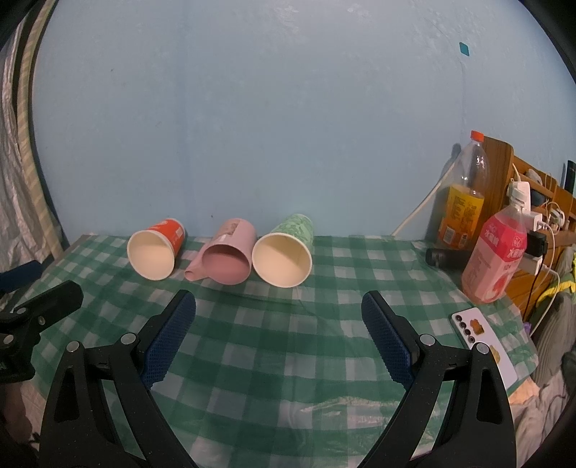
### Depth to the green paper cup, please. I need it in millimetres. Digits only. Not visible? Then just say "None".
361

### Which is nearer in depth, the point at (x=447, y=115) or the point at (x=412, y=242)?
point at (x=447, y=115)

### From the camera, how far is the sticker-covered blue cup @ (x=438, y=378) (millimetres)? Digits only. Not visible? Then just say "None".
None

### Estimate how far from the lens the red paper cup @ (x=155, y=253) is. I need it in millimetres. Digits only. Not visible? Then just say "None".
368

